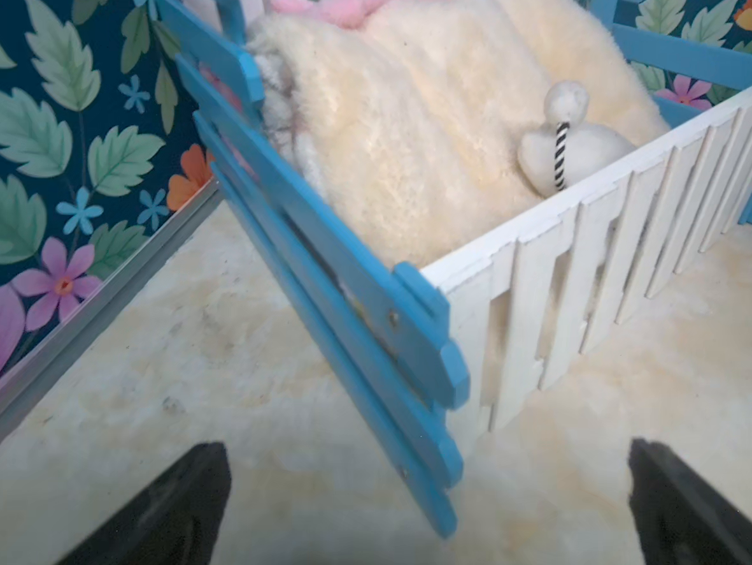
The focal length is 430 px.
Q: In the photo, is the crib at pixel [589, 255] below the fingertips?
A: no
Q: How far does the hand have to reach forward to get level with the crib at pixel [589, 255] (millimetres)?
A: 79
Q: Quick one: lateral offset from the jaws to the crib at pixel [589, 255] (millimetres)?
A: right: 59
